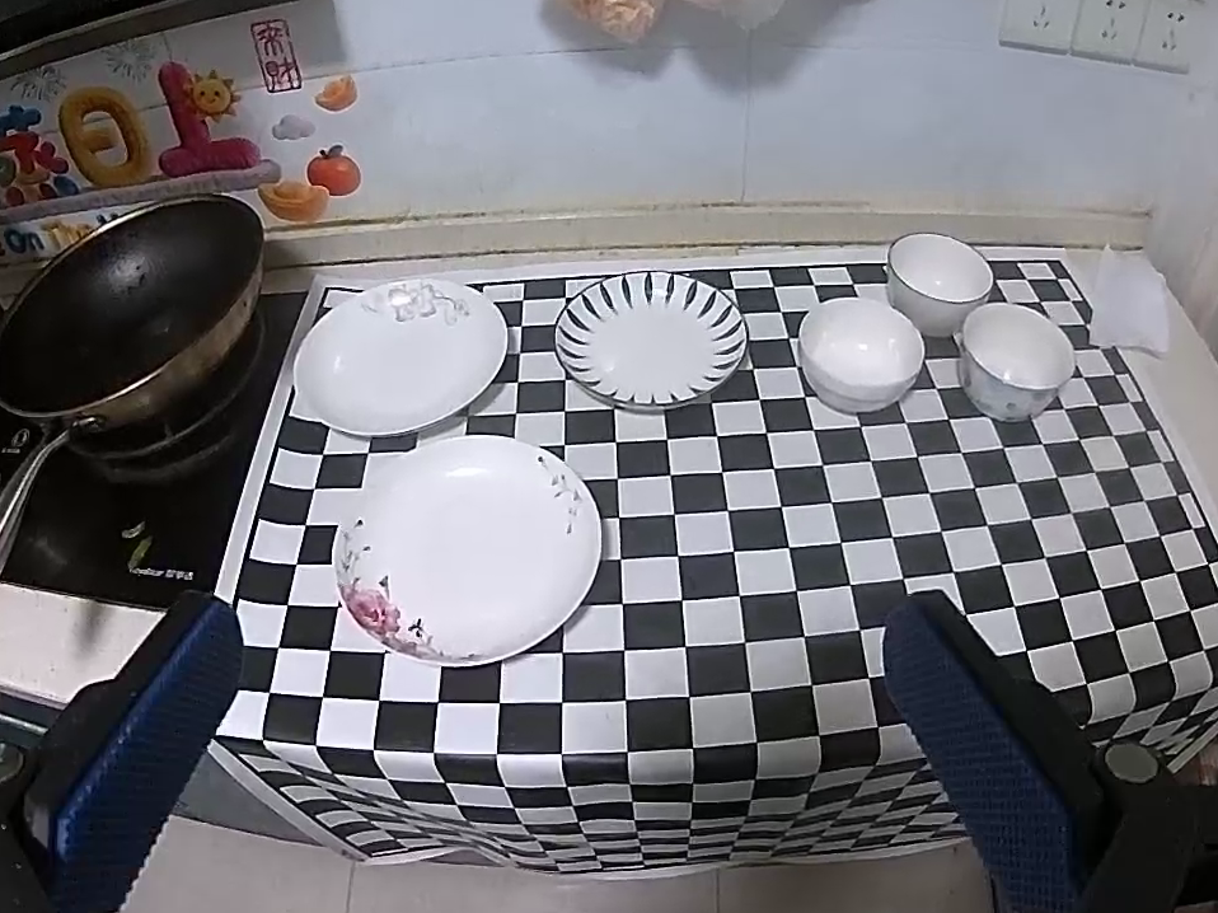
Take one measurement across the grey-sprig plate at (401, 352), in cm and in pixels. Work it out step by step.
Actual span ≈ 20.2 cm
Edge pixels: (294, 375), (509, 339)
Apparent span = √((509 − 294)² + (375 − 339)²) = 218 px
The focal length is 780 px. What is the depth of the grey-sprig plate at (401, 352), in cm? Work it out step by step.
Depth = focal length × actual span / apparent span = 780 × 20.2 / 218 = 72.3 cm
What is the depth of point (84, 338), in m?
0.676
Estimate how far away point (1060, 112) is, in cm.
65.6
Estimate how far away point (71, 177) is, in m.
0.771
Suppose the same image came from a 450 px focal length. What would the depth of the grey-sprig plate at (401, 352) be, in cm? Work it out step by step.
Depth = focal length × actual span / apparent span = 450 × 20.2 / 218 = 41.7 cm
